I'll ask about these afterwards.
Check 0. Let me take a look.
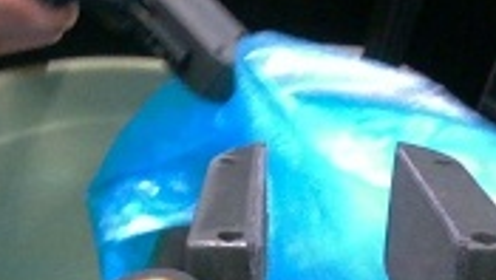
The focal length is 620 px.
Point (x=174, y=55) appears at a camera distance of 213 millimeters.
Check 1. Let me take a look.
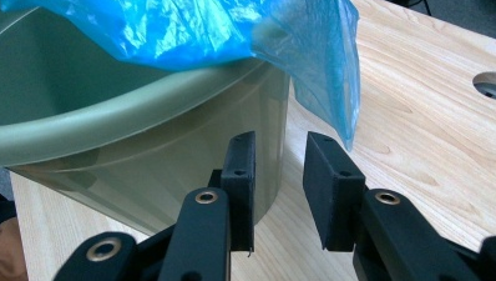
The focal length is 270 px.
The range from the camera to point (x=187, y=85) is 77 millimeters.
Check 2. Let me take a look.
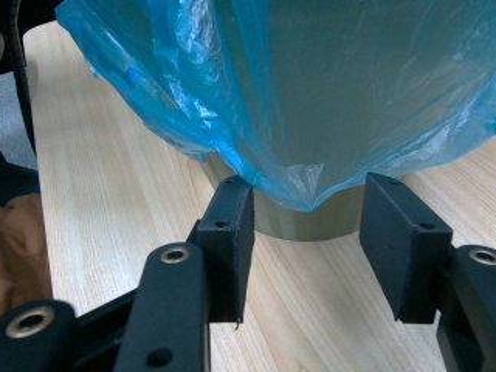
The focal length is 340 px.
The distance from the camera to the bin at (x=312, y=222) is 215 millimeters.
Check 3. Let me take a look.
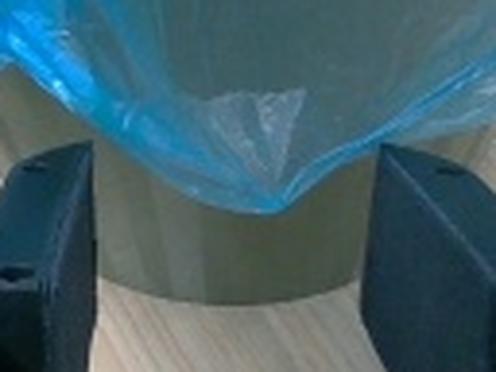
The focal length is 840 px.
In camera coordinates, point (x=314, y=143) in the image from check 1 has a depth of 97 millimeters.
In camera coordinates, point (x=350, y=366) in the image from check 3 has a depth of 231 millimeters.
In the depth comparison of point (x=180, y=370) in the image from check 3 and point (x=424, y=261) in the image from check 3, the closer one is point (x=424, y=261) in the image from check 3.
